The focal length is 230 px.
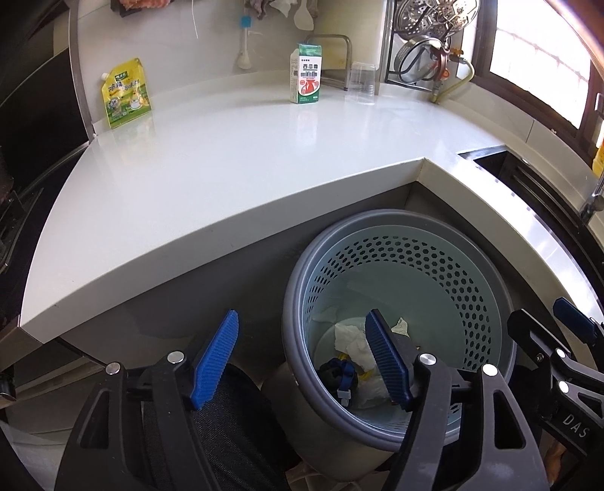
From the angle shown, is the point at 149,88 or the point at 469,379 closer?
the point at 469,379

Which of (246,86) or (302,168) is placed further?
(246,86)

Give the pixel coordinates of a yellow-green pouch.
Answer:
(125, 92)

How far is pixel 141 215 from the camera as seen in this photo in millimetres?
160

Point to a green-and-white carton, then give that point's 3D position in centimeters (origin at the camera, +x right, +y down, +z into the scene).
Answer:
(305, 74), at (0.7, -32.7, 33.1)

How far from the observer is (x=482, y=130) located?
47.8 centimetres

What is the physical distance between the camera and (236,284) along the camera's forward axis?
0.726 feet

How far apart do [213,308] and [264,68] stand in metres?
0.705

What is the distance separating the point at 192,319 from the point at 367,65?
0.546 metres

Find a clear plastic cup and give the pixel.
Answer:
[362,83]

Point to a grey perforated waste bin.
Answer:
(487, 286)

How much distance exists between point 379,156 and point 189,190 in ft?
0.657

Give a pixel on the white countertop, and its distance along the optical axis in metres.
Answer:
[226, 166], 0.207 metres

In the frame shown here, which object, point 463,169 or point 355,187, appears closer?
point 355,187

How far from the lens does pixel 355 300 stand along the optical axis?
1.272 feet

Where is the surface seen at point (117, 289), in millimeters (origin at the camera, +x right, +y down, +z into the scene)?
(-143, 29, 136)

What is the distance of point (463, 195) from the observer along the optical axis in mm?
223

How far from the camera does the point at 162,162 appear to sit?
0.220 m

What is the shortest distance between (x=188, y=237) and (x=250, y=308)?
0.139 meters

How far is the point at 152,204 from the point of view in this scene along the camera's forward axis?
0.554ft

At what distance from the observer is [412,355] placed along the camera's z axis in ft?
0.245

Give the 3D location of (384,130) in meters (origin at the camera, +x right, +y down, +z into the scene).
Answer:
(0.125, -0.185, 0.300)
